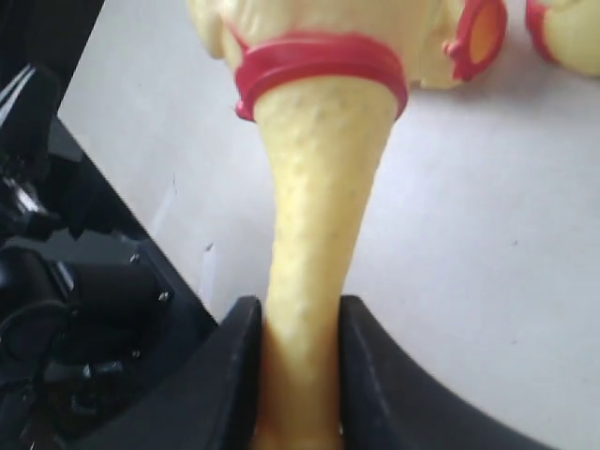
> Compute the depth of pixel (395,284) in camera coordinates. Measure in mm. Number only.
350
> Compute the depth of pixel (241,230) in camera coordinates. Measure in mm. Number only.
466
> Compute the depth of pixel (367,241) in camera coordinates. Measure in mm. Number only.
372
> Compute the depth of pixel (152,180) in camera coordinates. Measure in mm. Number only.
583
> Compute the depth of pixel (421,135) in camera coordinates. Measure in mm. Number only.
359
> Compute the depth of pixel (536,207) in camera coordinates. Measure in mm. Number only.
299
